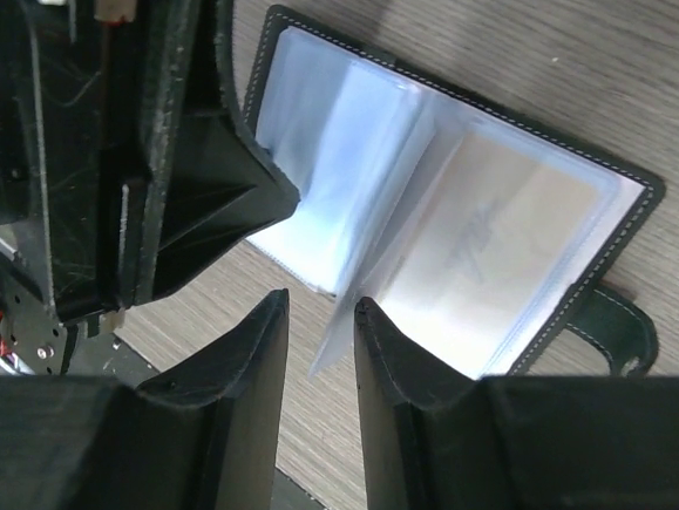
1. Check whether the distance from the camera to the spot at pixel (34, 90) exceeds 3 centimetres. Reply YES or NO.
YES
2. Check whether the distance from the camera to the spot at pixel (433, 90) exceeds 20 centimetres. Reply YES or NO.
NO
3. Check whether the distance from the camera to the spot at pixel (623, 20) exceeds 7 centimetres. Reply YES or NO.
YES
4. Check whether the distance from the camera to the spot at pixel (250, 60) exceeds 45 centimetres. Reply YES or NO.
NO
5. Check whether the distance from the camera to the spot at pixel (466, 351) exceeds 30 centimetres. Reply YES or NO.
NO
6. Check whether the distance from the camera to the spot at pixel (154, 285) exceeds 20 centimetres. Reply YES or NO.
NO
